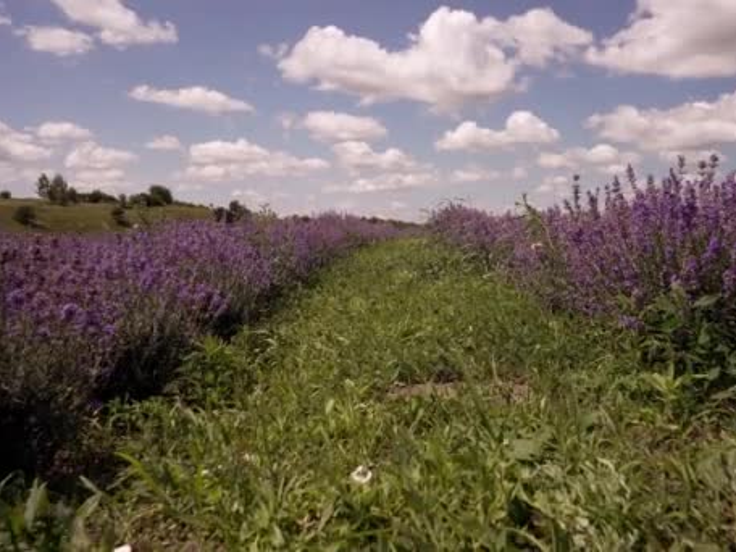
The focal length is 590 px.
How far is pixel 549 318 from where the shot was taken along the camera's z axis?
3.73 m

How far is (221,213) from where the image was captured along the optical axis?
8.43 metres

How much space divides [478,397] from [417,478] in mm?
510

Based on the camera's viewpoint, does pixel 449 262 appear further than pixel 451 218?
No

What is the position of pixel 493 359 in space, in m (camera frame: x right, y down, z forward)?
(0.64, 0.42, 2.95)

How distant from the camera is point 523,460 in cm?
199

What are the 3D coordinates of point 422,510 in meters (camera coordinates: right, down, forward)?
(0.16, 0.69, 1.72)

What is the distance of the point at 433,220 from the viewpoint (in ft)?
47.0

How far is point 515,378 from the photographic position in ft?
9.92

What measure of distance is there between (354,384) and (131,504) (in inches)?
46.4

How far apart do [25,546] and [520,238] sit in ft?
16.0

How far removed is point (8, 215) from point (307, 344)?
17.7 meters

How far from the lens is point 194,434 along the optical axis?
260cm

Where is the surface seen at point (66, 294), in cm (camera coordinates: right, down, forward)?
(-162, 10, 333)

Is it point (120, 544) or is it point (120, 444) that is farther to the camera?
point (120, 444)

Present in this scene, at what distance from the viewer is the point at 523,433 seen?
2.14 meters

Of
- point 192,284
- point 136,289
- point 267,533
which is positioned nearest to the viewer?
point 267,533

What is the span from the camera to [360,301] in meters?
5.41

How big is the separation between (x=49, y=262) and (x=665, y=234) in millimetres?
3745

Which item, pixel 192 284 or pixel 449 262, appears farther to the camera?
pixel 449 262

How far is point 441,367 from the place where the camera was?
321cm

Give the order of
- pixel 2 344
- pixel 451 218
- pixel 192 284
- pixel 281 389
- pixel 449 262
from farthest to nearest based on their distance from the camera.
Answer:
pixel 451 218 → pixel 449 262 → pixel 192 284 → pixel 281 389 → pixel 2 344

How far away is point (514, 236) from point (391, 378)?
3.54 metres
